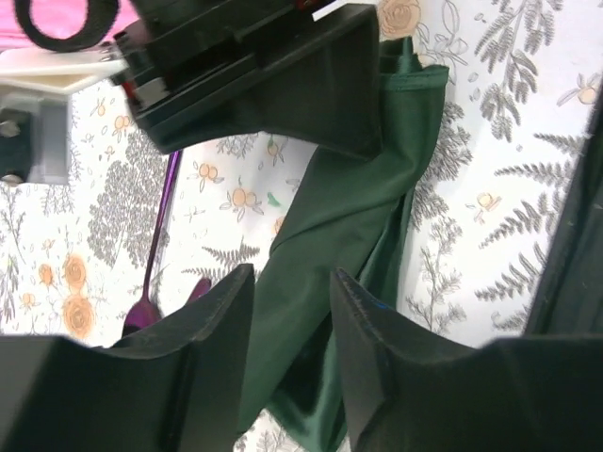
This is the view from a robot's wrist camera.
Camera-to-spot at pixel 261,416 range?
Options: 17.3 cm | 11.1 cm | 27.0 cm | 42.2 cm
-> 27.0 cm
Work out whether the spot at pixel 57,24 or the spot at pixel 223,17 is the more distant one.
Options: the spot at pixel 57,24 | the spot at pixel 223,17
-> the spot at pixel 57,24
Which of the spot at pixel 306,46 and the spot at pixel 139,291 is at the greater distance from the camera?
Options: the spot at pixel 139,291 | the spot at pixel 306,46
-> the spot at pixel 139,291
Looking at this photo, what's the depth of the spot at pixel 327,434?
Options: 11.0 cm | 22.5 cm
-> 22.5 cm
Find the depth of the spot at pixel 487,190.
Options: 42.7 cm | 21.3 cm
-> 21.3 cm
For the log: distance between the spot at pixel 487,190 and the spot at pixel 261,416?
Options: 12.3 cm | 21.8 cm
-> 21.8 cm
